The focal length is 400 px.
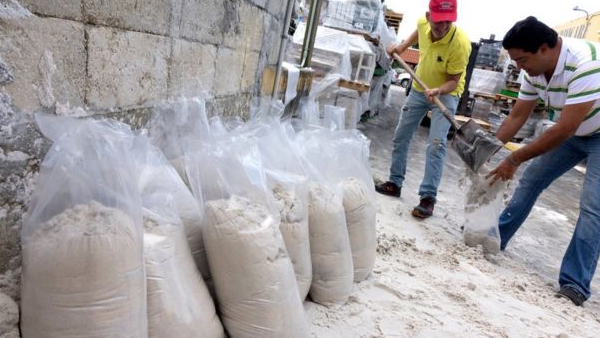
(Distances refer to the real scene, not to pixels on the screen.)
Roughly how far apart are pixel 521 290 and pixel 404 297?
0.92 m

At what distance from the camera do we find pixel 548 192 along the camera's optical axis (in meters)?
5.63

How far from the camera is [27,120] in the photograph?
1.12m

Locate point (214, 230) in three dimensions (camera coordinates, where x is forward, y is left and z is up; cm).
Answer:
(131, 28, -20)

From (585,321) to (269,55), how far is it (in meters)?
2.49

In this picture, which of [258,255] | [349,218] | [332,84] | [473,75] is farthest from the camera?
[473,75]

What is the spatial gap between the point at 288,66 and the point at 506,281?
2246mm

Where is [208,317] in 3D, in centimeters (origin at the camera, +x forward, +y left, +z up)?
(129, 29, -48)

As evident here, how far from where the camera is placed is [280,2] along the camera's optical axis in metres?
2.78

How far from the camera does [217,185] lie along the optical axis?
1.44 m

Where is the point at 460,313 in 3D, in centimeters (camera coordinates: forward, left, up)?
(200, -80, -72)

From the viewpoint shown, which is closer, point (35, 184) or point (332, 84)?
point (35, 184)

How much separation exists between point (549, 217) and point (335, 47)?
4.01 metres

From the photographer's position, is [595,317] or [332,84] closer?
[595,317]

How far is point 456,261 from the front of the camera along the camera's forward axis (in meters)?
2.61

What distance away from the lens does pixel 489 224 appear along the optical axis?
9.24 ft

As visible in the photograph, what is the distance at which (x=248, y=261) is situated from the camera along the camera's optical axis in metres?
1.29

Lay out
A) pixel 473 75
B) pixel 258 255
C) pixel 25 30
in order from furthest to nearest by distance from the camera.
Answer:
1. pixel 473 75
2. pixel 258 255
3. pixel 25 30

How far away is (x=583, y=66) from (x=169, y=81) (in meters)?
2.20

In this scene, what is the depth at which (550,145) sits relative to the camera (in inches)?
92.2

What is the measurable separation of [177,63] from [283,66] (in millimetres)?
1552

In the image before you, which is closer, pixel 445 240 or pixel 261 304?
pixel 261 304

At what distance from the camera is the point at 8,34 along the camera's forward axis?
1008 mm
